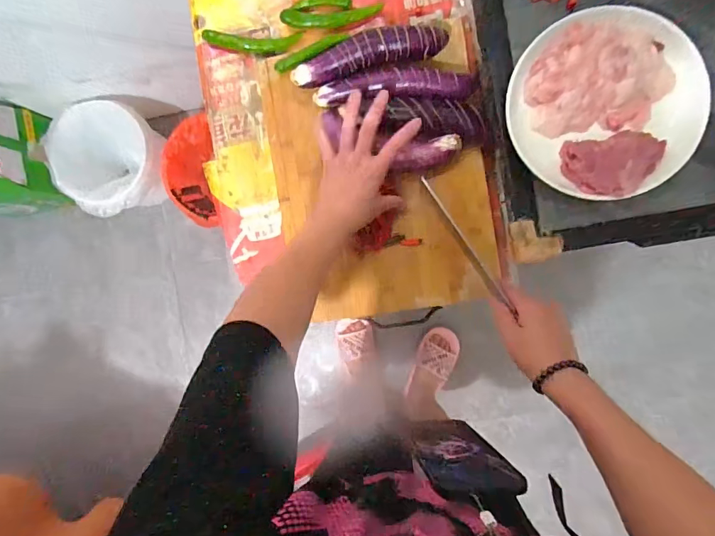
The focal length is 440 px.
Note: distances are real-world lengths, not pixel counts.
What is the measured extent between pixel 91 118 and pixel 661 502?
4.472 ft

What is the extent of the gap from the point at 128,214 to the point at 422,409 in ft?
3.513

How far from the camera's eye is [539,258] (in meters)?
0.516

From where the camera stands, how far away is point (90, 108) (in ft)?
3.684

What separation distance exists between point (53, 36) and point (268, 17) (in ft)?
2.278

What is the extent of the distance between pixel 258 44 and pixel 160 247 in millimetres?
924

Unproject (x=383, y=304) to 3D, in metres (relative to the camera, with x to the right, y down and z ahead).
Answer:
(0.036, 0.055, 0.655)

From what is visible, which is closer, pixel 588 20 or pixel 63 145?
pixel 588 20

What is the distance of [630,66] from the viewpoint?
1.574 feet

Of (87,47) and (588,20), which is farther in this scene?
(87,47)

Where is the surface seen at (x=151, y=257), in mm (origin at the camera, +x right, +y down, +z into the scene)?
(-673, -34, 1379)

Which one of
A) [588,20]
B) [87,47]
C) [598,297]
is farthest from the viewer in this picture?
[598,297]

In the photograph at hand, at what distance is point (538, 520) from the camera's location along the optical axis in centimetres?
124.2

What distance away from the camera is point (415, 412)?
1.243 meters

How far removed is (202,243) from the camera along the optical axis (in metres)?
1.345

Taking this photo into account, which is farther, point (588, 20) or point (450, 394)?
point (450, 394)

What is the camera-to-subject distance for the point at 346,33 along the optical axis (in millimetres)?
626

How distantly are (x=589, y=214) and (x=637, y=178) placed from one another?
0.056m

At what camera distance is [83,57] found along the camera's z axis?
1.046 m

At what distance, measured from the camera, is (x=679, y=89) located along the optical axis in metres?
0.483

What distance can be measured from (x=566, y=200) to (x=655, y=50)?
0.170 m

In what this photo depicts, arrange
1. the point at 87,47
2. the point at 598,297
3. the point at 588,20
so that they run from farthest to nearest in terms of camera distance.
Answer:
the point at 598,297, the point at 87,47, the point at 588,20

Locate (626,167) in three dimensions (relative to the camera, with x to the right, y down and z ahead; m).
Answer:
(0.284, -0.106, 0.485)
